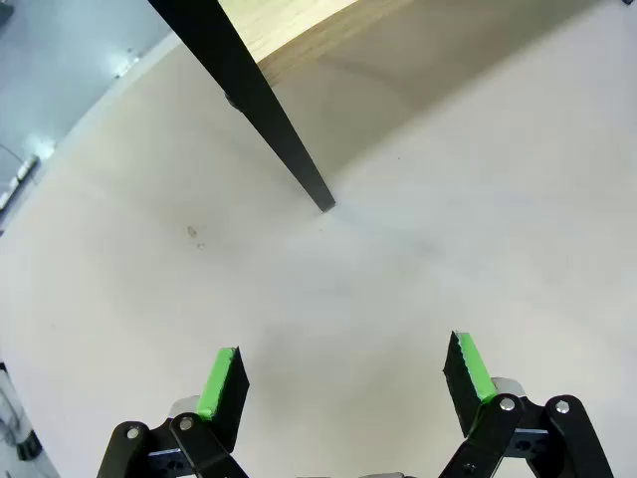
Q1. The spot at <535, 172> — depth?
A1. ~218 millimeters

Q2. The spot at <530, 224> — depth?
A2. ~218 millimeters

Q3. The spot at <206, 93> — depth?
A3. ~248 millimeters

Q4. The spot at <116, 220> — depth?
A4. ~253 millimeters

